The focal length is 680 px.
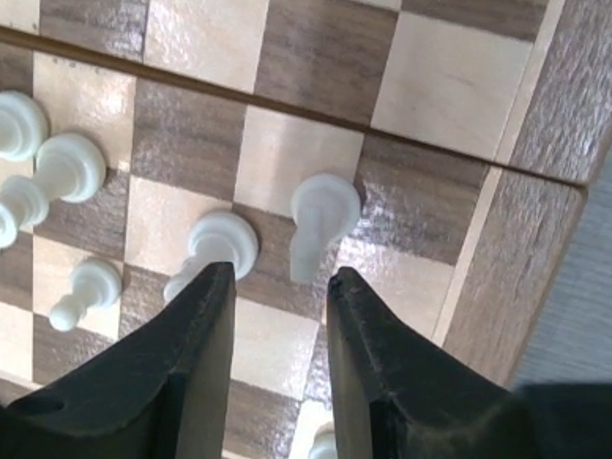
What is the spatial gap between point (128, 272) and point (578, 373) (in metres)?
0.140

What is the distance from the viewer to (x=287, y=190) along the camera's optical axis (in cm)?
17.9

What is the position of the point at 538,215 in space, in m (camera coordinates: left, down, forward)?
(-0.056, -0.004, 0.166)

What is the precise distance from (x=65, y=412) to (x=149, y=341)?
0.026 m

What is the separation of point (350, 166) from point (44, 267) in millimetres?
105

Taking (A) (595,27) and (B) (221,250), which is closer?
(A) (595,27)

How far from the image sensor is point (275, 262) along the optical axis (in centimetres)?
19.0

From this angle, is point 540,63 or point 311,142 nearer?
point 540,63

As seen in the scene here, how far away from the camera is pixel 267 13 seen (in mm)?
161

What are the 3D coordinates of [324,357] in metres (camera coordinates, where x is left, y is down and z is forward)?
(-0.005, 0.037, 0.200)

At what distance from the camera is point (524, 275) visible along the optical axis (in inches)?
6.86

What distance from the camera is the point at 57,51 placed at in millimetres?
183

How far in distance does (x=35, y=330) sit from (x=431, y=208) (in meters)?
0.137

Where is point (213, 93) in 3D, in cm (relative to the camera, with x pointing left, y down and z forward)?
(2.4, -3.5, 17.3)

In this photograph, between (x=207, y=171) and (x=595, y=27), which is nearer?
(x=595, y=27)

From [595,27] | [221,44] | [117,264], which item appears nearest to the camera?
[595,27]

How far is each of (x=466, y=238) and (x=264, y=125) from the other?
2.31 inches

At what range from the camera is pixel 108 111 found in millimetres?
182

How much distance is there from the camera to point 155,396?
7.6 cm

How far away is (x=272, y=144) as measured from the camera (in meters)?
0.175

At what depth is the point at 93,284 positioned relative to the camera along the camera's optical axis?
0.657 feet

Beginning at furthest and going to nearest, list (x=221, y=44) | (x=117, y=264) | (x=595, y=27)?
(x=117, y=264), (x=221, y=44), (x=595, y=27)
